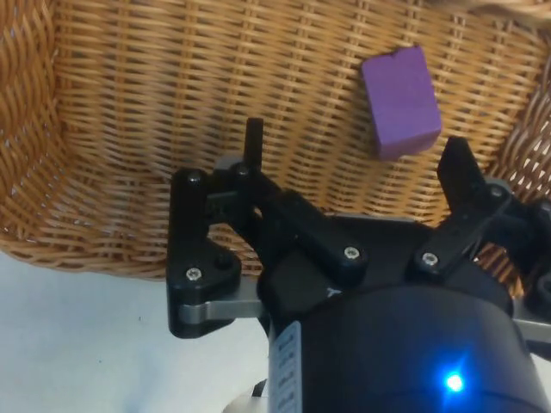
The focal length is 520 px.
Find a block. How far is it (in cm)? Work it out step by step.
Location: (400, 101)
Opposite edges: (387, 54), (412, 154)
Size in the image = sqrt((412 - 387)**2 + (154 - 54)**2) = 103 px
True size ~ 5.3 cm
Distance = focal length * true size / size in the image = 520 * 5.3 / 103 = 26.8 cm
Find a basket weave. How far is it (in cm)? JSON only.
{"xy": [128, 103], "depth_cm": 26.3}
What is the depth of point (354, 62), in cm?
25.5
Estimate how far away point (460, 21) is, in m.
0.247
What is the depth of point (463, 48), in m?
0.256
